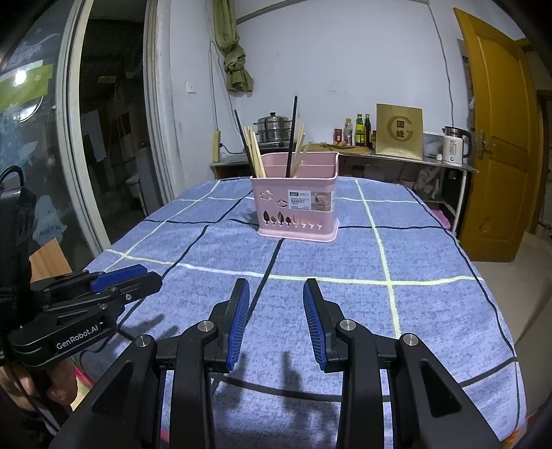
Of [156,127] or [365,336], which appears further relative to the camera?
[156,127]

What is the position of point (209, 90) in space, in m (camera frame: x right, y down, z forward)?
(-0.483, -1.049, 1.267)

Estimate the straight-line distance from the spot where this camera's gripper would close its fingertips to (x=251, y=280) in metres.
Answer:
0.163

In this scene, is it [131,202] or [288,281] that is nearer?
[288,281]

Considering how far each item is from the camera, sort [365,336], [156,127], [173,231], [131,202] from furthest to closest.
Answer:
[131,202], [156,127], [173,231], [365,336]

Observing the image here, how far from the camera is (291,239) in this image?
1.215ft

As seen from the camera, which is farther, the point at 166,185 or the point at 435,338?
the point at 166,185

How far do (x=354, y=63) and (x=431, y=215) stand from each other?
1.498m

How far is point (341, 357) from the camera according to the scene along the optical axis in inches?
2.51

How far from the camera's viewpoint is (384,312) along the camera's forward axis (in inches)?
8.19

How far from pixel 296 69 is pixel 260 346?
1850 millimetres

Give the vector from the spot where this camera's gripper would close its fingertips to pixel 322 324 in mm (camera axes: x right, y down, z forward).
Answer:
(18, 1, -51)

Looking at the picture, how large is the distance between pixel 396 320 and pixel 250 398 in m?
0.171

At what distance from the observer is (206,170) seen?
1.427 metres

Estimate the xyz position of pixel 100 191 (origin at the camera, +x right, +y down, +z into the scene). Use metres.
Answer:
(-2.826, -0.656, 2.545)

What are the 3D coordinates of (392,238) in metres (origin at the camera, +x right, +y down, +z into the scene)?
(0.208, 0.012, 0.334)

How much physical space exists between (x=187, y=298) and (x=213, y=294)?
0.038 m

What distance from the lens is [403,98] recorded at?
1157 mm

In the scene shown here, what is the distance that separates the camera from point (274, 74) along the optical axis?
142.3 centimetres

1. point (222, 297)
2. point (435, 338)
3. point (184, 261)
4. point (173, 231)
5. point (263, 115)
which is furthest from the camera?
point (263, 115)

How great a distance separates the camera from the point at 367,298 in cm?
23.2

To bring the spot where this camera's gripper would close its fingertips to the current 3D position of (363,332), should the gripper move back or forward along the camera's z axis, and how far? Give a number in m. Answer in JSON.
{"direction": "back", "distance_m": 0.059}

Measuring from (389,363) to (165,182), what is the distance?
151.2 cm

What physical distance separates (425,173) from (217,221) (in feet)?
4.684

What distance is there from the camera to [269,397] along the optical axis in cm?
14.2

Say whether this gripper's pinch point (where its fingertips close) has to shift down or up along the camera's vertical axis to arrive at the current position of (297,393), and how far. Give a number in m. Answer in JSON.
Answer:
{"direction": "down", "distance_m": 0.103}

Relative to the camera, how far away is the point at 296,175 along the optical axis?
367mm
